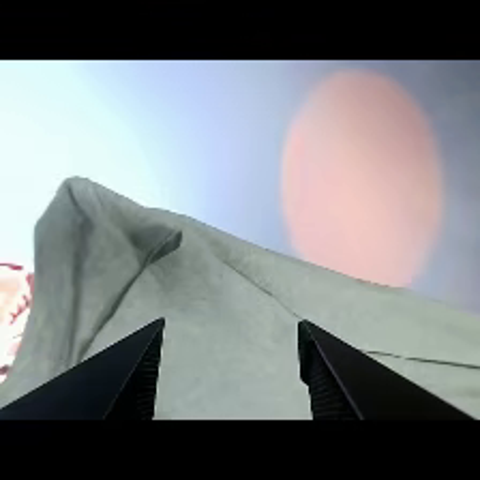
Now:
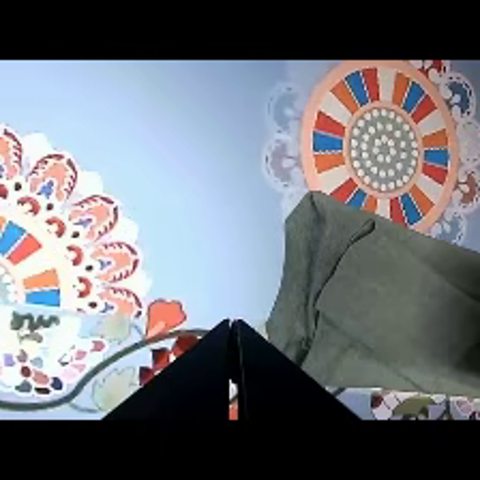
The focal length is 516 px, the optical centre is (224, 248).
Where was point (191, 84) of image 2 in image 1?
[147, 115]
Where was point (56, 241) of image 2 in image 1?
out of view
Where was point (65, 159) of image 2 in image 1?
out of view
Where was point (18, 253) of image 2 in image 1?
out of view
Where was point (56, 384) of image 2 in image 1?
out of view
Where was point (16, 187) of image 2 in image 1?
out of view
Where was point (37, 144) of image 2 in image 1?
out of view
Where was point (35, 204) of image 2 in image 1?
out of view
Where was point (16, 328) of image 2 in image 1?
out of view
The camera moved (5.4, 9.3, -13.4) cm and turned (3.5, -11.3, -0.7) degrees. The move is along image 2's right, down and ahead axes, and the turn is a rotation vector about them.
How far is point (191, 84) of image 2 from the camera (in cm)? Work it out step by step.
Match in image 1: (147, 115)
Lens distortion: small
Without the rotation = (147, 115) rotated by (-3.5, 11.3, 0.7) degrees = (251, 149)
Shift in y = 149 − 84 = 65 px
Pixels from centre = 149 − 248 = -99 px
Depth = (focal length × move down − pixels from centre × move ahead) / shift = (516 × 9.3 − (-99) × (-13.4)) / 65 = (4798.8 − 1326.6) / 65 = 3472.2 / 65 = 53.4 cm
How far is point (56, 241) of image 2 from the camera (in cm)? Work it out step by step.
Match in image 1: out of view, so can't triangulate
Estimated depth ≈ 48.4 cm
